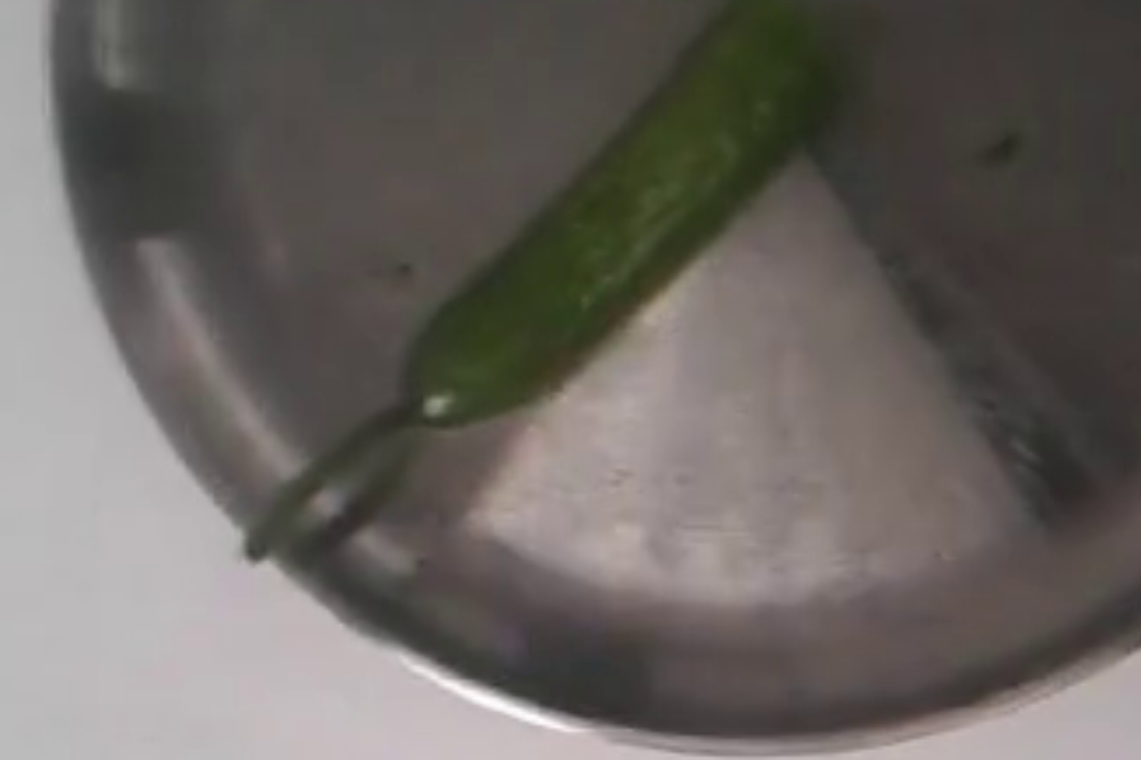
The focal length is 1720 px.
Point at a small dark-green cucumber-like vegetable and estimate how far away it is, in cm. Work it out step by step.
Position in the image: (754, 92)
Edge pixels: (502, 258), (596, 346)
Size in pixels = √((596 - 502)² + (346 - 258)²) = 129 px
Physical size ≈ 2.4 cm
Depth = focal length · physical size / size in pixels = 1720 · 2.4 / 129 = 32.0 cm
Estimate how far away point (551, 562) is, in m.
0.34
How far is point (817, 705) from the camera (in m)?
0.32
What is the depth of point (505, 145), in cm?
33.1
